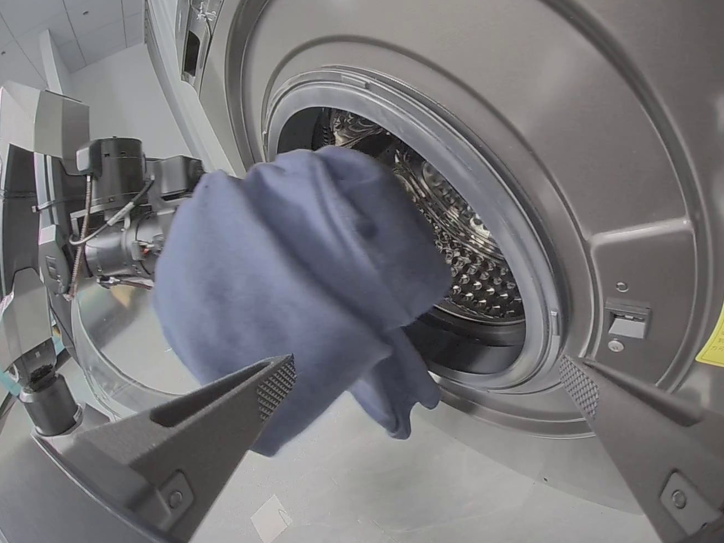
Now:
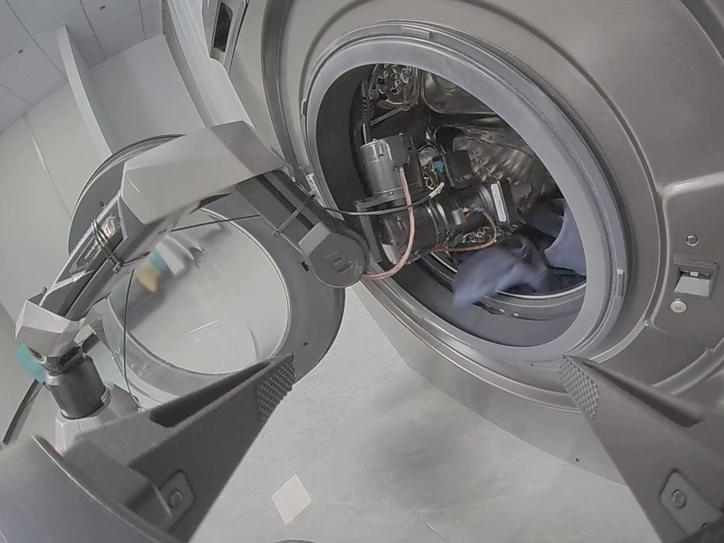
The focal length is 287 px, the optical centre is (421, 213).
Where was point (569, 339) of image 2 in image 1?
[516, 372]
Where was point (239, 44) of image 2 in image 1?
[207, 70]
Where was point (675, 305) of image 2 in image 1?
[613, 345]
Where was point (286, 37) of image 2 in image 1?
[248, 69]
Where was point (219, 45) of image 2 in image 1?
[189, 70]
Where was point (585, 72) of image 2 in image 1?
[509, 125]
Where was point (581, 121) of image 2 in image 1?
[508, 171]
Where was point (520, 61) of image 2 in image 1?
[449, 113]
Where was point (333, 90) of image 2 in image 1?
[289, 126]
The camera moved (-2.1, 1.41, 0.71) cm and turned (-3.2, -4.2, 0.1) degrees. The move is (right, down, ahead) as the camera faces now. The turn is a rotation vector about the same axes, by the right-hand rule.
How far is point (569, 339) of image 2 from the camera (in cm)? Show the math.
Match in image 1: (516, 372)
Lens distortion: too large to triangulate
Depth by eye ~ 18.4 cm
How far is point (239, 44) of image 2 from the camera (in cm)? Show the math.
Match in image 1: (207, 70)
Lens distortion: too large to triangulate
Depth by eye ~ 26.3 cm
